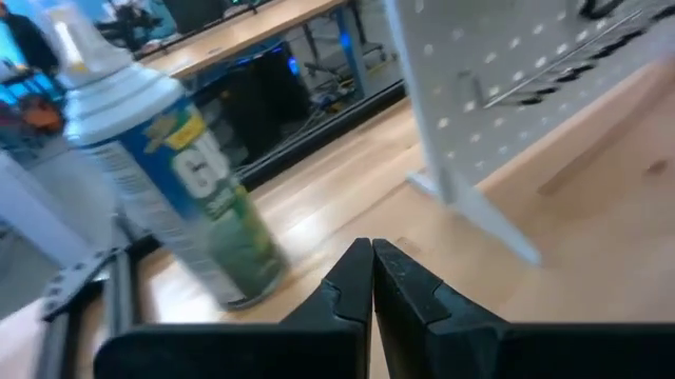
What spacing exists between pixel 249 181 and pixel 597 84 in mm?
352

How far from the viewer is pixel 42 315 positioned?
0.29 m

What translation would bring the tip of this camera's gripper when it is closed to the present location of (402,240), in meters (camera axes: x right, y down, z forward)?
(0.037, 0.018, 0.153)

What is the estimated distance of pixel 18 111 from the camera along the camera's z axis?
385.8 centimetres

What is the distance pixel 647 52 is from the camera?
0.31 meters

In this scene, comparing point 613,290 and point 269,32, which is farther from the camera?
point 269,32

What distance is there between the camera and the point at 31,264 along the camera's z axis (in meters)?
2.30

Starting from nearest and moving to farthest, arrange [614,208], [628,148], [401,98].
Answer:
[614,208] → [628,148] → [401,98]

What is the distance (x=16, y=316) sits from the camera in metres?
0.34

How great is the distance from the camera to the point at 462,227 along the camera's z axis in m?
0.26

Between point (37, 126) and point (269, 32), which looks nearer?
point (269, 32)

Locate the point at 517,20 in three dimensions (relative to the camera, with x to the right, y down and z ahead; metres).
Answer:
(0.122, -0.119, 0.234)

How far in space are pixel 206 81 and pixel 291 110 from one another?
2.151ft

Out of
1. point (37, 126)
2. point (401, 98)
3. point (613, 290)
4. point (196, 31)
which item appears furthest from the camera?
point (37, 126)

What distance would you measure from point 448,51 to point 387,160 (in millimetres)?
153

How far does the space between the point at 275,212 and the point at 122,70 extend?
0.636 ft

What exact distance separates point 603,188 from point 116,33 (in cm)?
290.1

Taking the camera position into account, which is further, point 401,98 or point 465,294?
point 401,98

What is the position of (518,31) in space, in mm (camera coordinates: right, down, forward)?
(124, -113, 237)

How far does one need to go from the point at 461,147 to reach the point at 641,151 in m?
0.14

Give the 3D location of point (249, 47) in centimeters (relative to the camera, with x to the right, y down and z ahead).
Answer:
(-43.7, -69.6, 163.1)

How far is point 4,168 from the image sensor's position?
1.09 meters

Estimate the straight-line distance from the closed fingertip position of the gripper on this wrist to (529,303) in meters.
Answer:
0.14

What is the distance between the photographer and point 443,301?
0.07 m

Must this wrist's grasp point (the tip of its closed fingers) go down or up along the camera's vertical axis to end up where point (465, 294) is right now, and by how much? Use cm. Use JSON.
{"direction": "down", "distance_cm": 4.5}

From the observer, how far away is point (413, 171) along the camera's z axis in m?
0.33

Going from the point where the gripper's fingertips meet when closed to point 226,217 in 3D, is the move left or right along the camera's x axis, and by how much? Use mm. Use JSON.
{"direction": "left", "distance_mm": 84}
